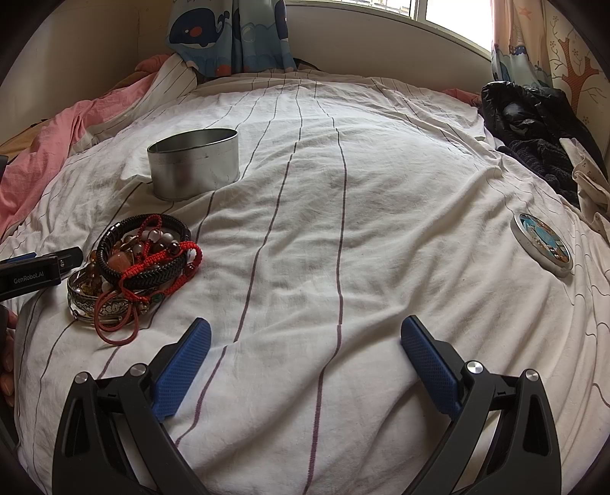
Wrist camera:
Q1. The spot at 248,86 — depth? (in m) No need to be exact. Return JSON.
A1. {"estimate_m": 0.63}

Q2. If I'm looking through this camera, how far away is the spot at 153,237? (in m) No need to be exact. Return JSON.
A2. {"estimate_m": 0.14}

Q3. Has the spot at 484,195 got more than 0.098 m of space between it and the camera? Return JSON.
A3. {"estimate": true}

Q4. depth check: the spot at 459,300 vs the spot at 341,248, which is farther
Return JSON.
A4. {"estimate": "spot at 341,248"}

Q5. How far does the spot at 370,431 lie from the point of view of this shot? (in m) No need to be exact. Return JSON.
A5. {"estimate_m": 0.07}

